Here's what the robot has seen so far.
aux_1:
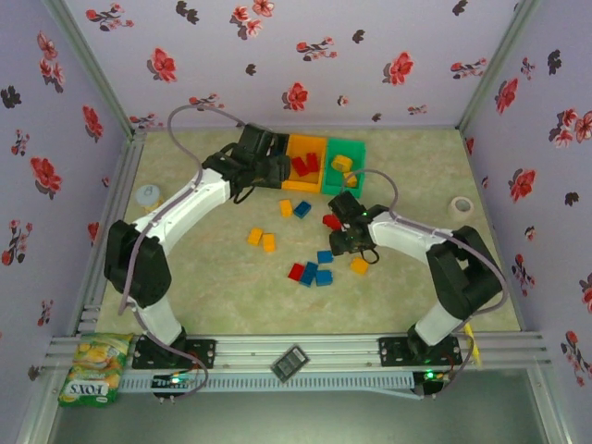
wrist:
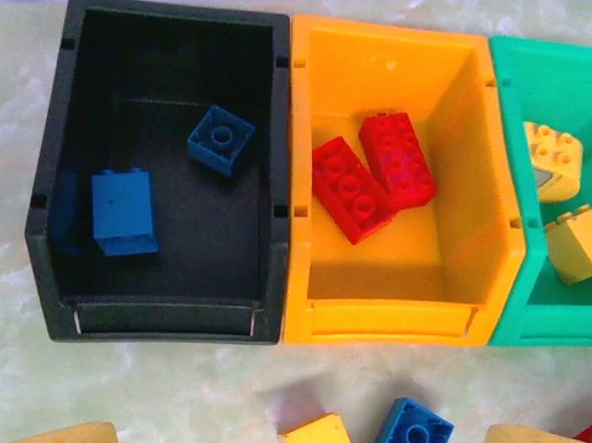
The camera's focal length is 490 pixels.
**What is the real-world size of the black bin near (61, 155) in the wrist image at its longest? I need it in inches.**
7.1 in.

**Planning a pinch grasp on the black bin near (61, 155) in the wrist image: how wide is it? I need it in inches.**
4.7 in.

